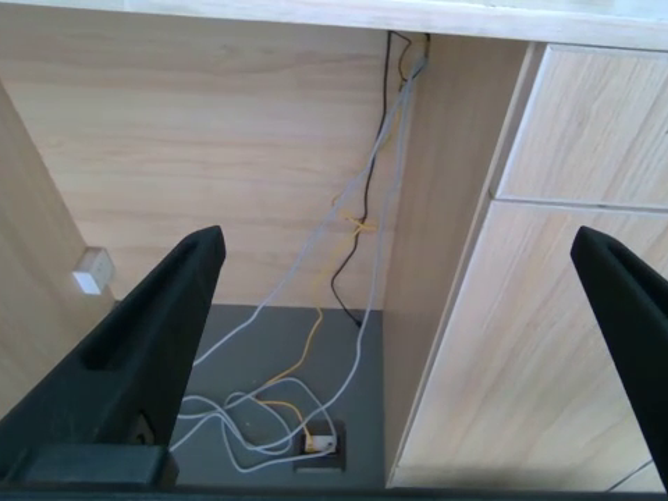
Query: distance camera pixel (351,206)
Result: The depth is 1061 mm.
Query: How far is pixel (362,469) from where the picture was taken?
Result: I'd estimate 1044 mm.
Query: Pick the farther one: pixel (128,45) or pixel (327,475).
Result: The farther one is pixel (327,475).
Query: Give an estimate of the distance between pixel (327,475) and pixel (128,45).
Result: About 943 mm.
Query: Checking: how far is pixel (345,369) from my camera right now?
Result: Maybe 1194 mm.
Query: From this vantage point, how far off is pixel (334,469)?
Result: Estimated at 1041 mm.
Query: Straight-line distance, pixel (362,469) to pixel (334,469)?
Result: Estimated: 62 mm.
Query: how far is it pixel (148,241) to pixel (345,369)
Result: Somewhere around 584 mm.
